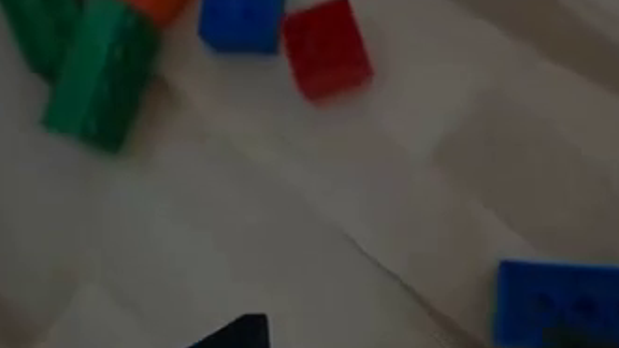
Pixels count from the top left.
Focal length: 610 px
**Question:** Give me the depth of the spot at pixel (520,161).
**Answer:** around 255 millimetres

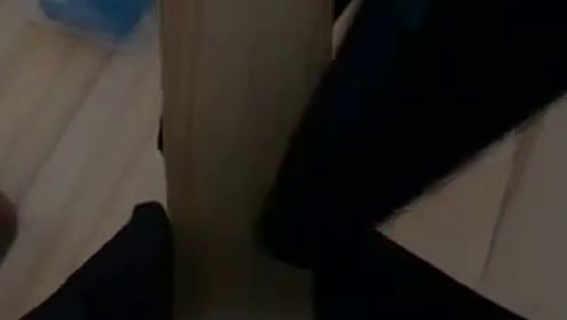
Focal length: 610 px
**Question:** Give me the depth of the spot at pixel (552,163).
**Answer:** around 349 millimetres

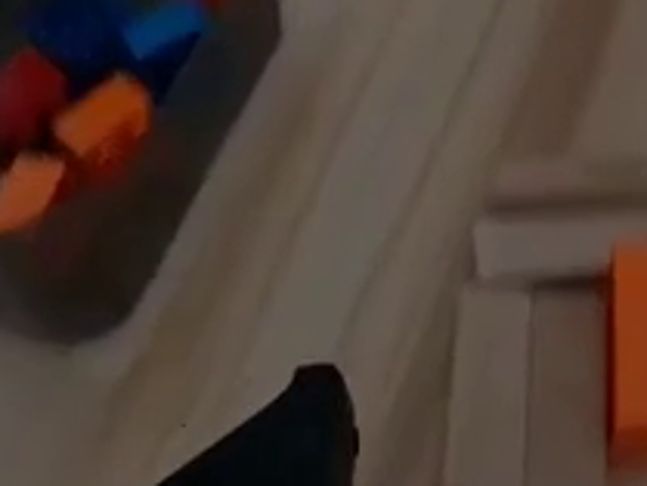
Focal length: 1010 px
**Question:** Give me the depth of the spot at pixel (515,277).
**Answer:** around 337 millimetres

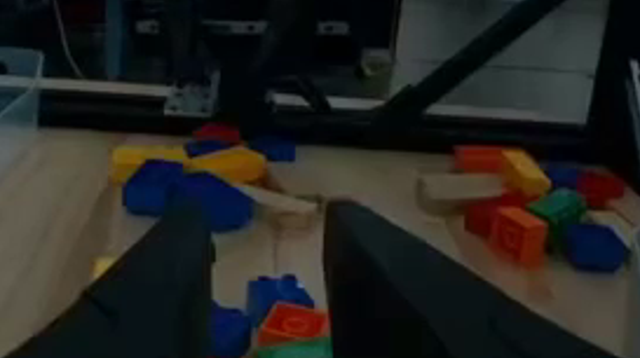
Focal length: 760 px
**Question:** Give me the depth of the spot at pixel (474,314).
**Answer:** around 74 millimetres

